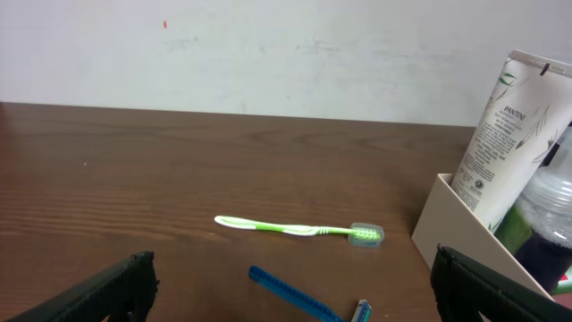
**How much distance separates the camera from the surface at <527, 298>? I need it in mm. Number only.**
60

**Which one is deeper in the image, the surface at <289, 35> or the surface at <555, 224>?**
surface at <289, 35>

**Is the surface at <175, 263> farther from the camera than the surface at <147, 183>, or is it the other way around?**
surface at <147, 183>

